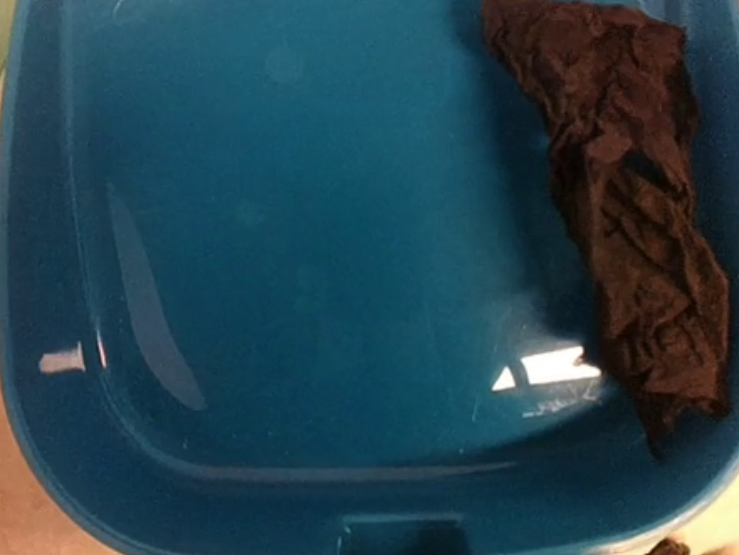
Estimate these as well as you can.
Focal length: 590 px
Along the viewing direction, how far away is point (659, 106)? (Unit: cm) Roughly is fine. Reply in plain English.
Somewhere near 8cm.
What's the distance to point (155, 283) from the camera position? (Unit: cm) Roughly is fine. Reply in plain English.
About 10cm.
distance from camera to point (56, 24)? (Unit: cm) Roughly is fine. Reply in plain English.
I'd say 9cm.
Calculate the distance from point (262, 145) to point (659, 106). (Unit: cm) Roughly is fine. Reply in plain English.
About 6cm.
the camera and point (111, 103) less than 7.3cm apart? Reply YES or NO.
NO
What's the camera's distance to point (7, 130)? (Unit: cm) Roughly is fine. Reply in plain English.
The camera is 8cm from point (7, 130).
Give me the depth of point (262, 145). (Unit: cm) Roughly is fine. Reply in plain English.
Roughly 9cm.
